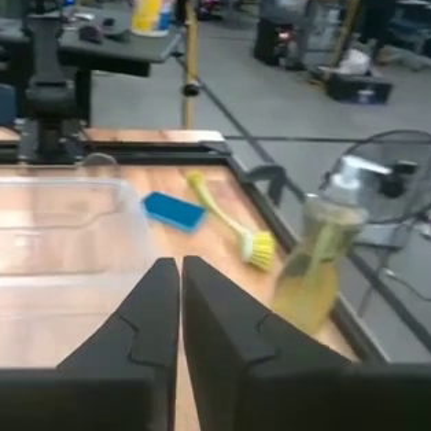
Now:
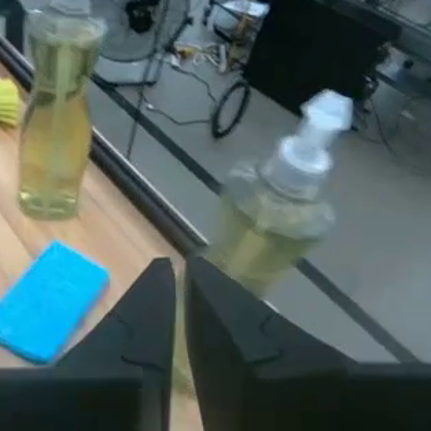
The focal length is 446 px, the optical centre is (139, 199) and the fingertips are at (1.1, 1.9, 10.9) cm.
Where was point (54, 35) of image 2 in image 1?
[322, 214]
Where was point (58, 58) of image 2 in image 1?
[321, 232]
